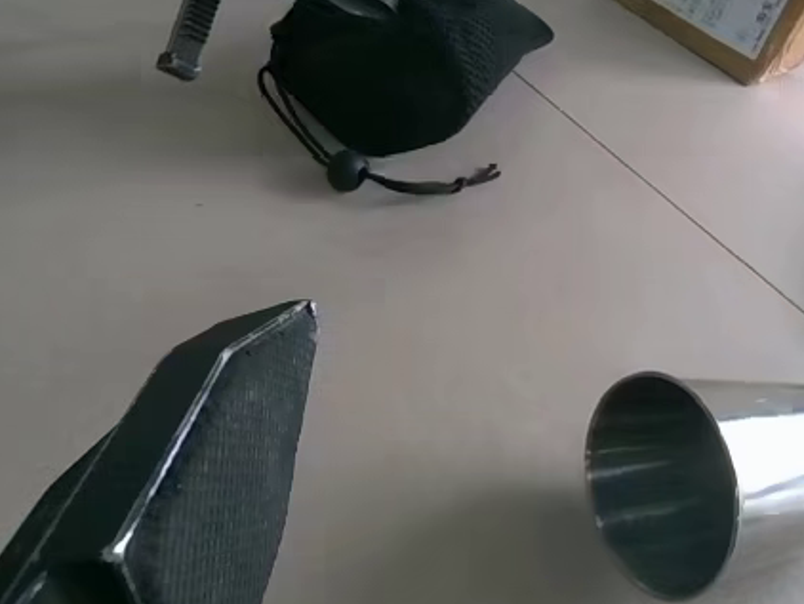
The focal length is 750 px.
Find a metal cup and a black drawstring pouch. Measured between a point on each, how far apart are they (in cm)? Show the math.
Metal cup: at (749, 505), depth ~ 18.0 cm
Black drawstring pouch: at (399, 84), depth ~ 29.3 cm
Gap across the image ~ 16.0 cm
Depth gap = 29.3 - 18.0 = 11.3 cm
Straight-line distance = sqrt(gap across the image**2 + depth gap**2) = sqrt(16.0**2 + 11.3**2) = 19.6 cm
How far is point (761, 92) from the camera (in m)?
0.473
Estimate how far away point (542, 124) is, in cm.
36.4
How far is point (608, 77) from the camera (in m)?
0.426
